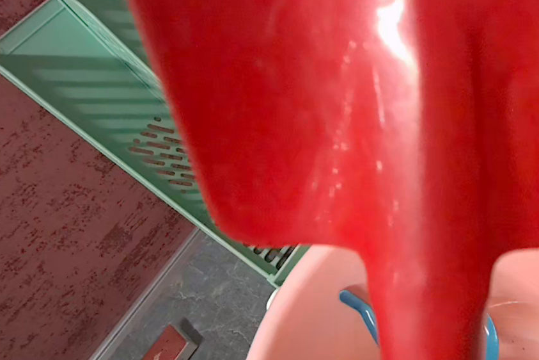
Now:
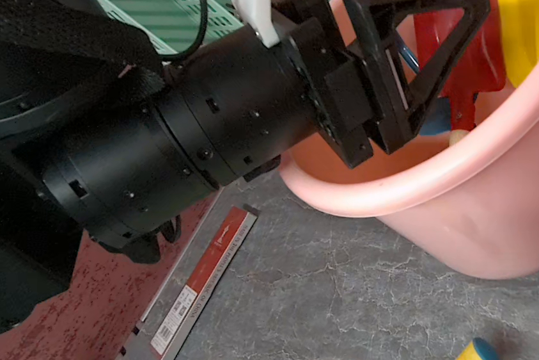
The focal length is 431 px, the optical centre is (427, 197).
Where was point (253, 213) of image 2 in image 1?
[193, 340]
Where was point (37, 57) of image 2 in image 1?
moved
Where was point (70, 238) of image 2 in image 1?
moved
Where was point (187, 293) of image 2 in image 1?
out of view
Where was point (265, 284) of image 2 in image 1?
out of view
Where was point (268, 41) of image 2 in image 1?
out of view
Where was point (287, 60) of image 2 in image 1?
out of view
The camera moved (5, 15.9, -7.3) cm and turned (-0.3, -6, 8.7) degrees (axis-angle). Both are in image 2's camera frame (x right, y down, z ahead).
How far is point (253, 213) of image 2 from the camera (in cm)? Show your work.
Match in image 1: (193, 340)
Lens distortion: small, but non-square pixels can throw off triangulation
Depth by eye: about 58.7 cm
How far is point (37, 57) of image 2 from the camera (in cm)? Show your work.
Match in image 1: it moved, so can't triangulate
Depth by eye: about 13.9 cm
